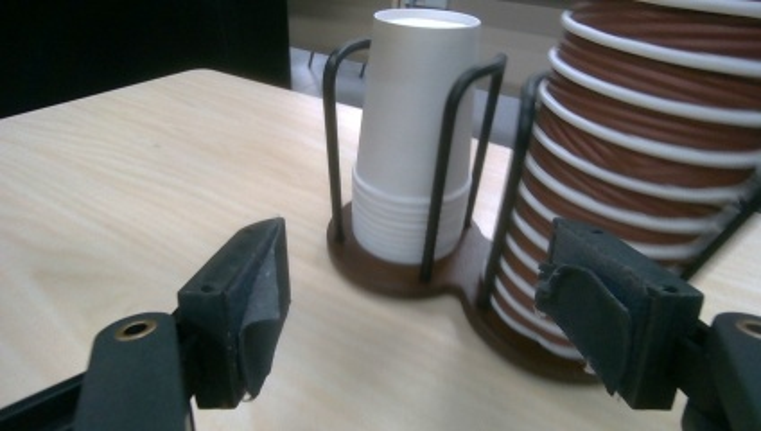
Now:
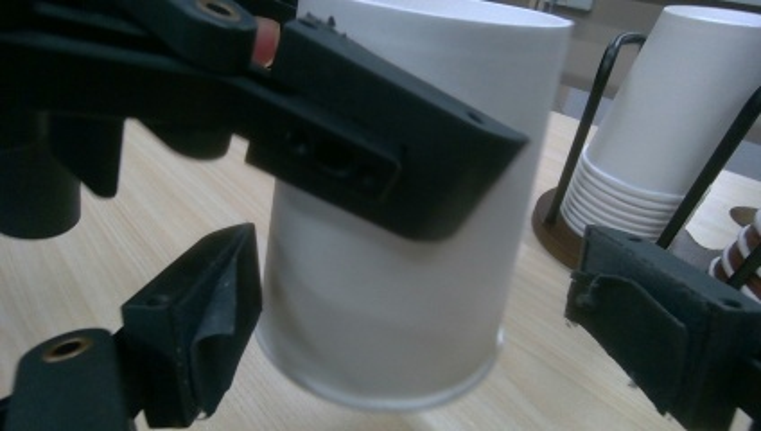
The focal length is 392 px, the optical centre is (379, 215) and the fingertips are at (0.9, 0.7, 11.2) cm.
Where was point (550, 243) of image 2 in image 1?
[342, 263]
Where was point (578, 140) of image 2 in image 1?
[332, 150]
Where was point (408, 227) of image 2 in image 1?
out of view
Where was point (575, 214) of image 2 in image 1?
[360, 231]
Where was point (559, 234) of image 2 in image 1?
[351, 253]
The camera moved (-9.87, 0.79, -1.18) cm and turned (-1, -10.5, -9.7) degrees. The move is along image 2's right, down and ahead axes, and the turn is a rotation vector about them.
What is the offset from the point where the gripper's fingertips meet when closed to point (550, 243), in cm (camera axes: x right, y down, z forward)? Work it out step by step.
Same point in image 1: (342, 263)
Lens distortion: small
Corrected for the turn = (342, 263) rotated by (1, 10.5, 9.7) degrees = (407, 255)
Parallax in x = 407 - 550 = -143 px
Pixels from centre = 407 - 379 = 28 px
Depth = (focal length · move right - pixels from centre · move ahead) / parallax = (392 · (-9.87) - 28 · (-1.18)) / (-143) = (-3869.04 - (-33.04)) / (-143) = -3836 / (-143) = 26.8 cm
Right of the camera = (x - centre x) · depth / focal length = (550 - 379) · 26.8 / 392 = 11.7 cm
Down from the camera = (y - centre y) · depth / focal length = (243 - 215) · 26.8 / 392 = 1.9 cm
Offset = (right, down, depth) - fingertips = (11.7, 1.9, 26.8) - (0.9, 0.7, 11.2) = (10.8, 1.2, 15.6) cm
Between the fingers? no
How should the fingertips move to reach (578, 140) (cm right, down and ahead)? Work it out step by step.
Same point in image 1: (332, 150)
Lens distortion: small
Corrected for the turn = (332, 150) rotated by (1, 10.5, 9.7) degrees = (416, 142)
Parallax in x = 416 - 578 = -162 px
Pixels from centre = 416 - 379 = 37 px
Depth = (focal length · move right - pixels from centre · move ahead) / parallax = (392 · (-9.87) - 37 · (-1.18)) / (-162) = (-3869.04 - (-43.66)) / (-162) = -3825.38 / (-162) = 23.6 cm
Right of the camera = (x - centre x) · depth / focal length = (578 - 379) · 23.6 / 392 = 12.0 cm
Down from the camera = (y - centre y) · depth / focal length = (140 - 215) · 23.6 / 392 = -4.5 cm
Offset = (right, down, depth) - fingertips = (12.0, -4.5, 23.6) - (0.9, 0.7, 11.2) = (11.1, -5.2, 12.4) cm
Between the fingers? no
